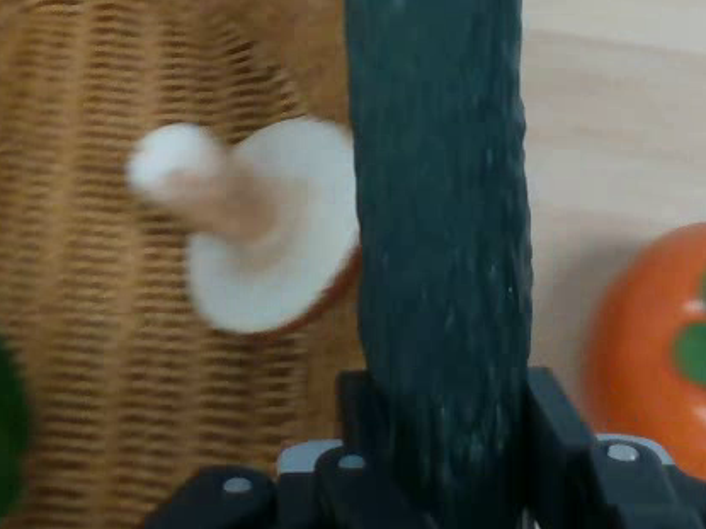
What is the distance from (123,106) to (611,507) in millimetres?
300

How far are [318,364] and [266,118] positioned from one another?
3.86 inches

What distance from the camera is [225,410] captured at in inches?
13.70

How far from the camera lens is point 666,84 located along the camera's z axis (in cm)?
39.7

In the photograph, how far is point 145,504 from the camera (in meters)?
0.34

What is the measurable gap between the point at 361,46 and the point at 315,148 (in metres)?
0.16

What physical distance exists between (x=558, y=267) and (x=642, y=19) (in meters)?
0.11

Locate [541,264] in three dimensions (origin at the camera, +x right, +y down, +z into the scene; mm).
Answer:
(66, 0, 369)

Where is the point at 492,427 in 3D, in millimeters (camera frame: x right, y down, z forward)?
(24, 28, 175)

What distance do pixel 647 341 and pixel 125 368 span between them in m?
0.17

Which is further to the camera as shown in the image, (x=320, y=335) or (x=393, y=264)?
(x=320, y=335)

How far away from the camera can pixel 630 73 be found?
39.9 cm

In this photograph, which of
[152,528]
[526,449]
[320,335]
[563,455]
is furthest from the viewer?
[320,335]

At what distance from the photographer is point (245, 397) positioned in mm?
349

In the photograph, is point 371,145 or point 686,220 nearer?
point 371,145

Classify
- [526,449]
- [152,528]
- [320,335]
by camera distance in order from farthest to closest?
1. [320,335]
2. [526,449]
3. [152,528]

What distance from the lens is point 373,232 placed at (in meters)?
0.18

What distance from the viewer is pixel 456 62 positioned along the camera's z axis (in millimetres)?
167

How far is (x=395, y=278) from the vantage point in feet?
0.57

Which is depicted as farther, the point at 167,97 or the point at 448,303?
the point at 167,97

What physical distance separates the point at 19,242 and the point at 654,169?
232 millimetres

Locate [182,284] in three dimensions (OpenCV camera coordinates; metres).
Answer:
(-0.061, 0.007, 0.365)

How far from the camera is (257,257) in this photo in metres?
0.32
